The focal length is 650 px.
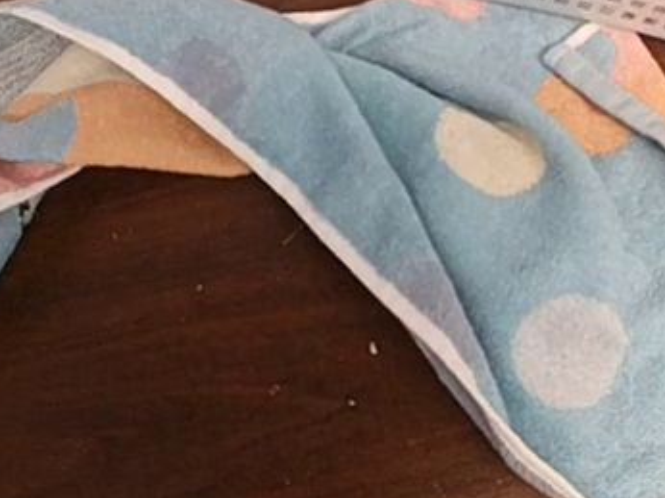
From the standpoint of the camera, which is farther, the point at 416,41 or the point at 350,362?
the point at 416,41

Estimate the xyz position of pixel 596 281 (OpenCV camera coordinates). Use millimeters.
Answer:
(93, 11, 214)

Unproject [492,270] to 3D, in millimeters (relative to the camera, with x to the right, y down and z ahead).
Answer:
(57, 7, 224)

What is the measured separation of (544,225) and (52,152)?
19.6 cm

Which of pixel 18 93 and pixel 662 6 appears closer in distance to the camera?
pixel 662 6

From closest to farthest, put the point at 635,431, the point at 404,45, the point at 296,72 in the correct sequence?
1. the point at 635,431
2. the point at 296,72
3. the point at 404,45

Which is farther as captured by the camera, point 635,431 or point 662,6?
point 662,6

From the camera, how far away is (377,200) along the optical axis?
0.231m

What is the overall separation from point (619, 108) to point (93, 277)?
0.763 ft

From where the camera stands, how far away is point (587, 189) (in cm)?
22.3

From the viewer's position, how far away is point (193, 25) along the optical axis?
0.249 meters

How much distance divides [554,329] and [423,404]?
5.5 centimetres

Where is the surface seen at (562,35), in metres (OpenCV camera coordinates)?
(0.103, -0.101, 0.277)

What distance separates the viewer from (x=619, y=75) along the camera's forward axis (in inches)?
10.49

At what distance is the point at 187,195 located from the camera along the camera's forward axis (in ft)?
0.866

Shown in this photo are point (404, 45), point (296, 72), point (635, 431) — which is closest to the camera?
point (635, 431)

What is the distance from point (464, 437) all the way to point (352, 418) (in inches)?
1.62

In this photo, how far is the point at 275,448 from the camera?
8.90 inches

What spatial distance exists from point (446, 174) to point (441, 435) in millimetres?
96

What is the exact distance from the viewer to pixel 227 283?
25.0 centimetres

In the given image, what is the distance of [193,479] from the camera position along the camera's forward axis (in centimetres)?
22.4

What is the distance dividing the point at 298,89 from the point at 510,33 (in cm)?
10.7

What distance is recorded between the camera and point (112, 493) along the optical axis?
0.736 ft
